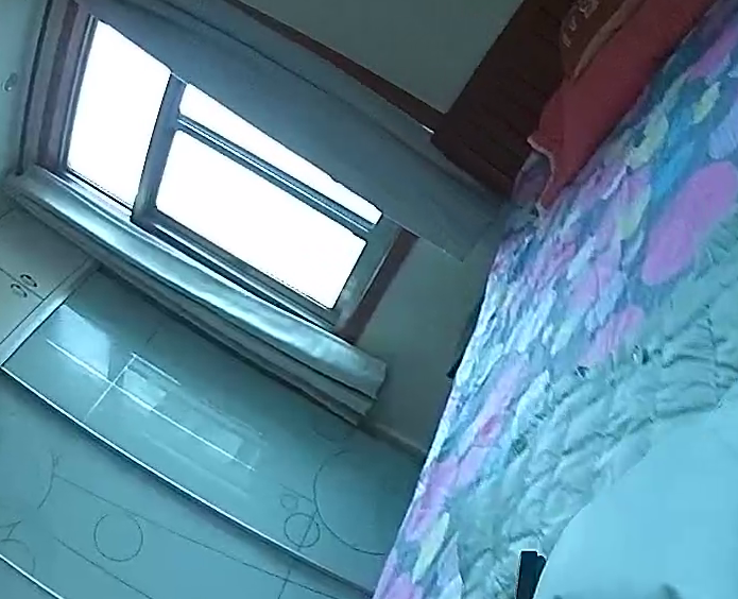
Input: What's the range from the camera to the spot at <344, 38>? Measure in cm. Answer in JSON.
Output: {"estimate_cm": 213.5}
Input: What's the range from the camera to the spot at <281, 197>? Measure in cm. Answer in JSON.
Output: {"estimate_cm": 270.4}
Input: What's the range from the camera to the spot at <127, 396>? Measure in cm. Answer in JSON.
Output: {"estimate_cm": 261.8}
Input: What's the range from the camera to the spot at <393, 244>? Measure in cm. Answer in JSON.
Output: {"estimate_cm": 250.4}
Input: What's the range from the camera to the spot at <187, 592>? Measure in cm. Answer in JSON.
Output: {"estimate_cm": 215.1}
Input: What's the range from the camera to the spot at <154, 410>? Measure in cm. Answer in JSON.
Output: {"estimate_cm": 262.8}
